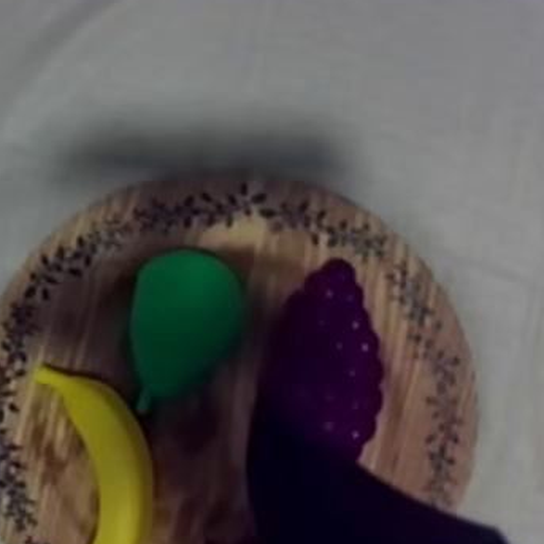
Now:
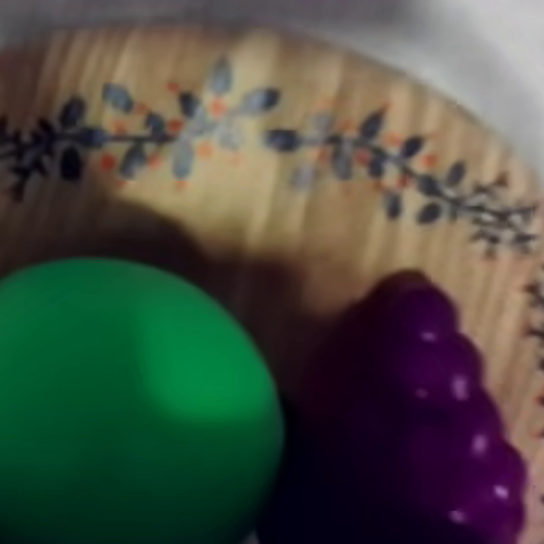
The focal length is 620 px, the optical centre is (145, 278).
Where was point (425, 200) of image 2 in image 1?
[329, 236]
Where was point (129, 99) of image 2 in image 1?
[209, 197]
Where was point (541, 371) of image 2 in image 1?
[405, 320]
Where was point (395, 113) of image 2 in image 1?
[313, 201]
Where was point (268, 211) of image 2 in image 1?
[263, 241]
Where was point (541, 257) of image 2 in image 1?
[392, 261]
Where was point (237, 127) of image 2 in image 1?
[249, 208]
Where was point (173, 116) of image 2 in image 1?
[226, 204]
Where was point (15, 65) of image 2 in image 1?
[167, 183]
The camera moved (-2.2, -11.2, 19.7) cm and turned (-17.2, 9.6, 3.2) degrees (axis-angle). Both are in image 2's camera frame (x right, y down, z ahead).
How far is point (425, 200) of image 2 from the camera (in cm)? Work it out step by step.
Same point in image 1: (329, 236)
Lens distortion: too large to triangulate
Depth by eye ≈ 13.5 cm
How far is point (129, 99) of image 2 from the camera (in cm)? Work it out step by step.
Same point in image 1: (209, 197)
Lens distortion: too large to triangulate
Depth by eye ≈ 12.9 cm
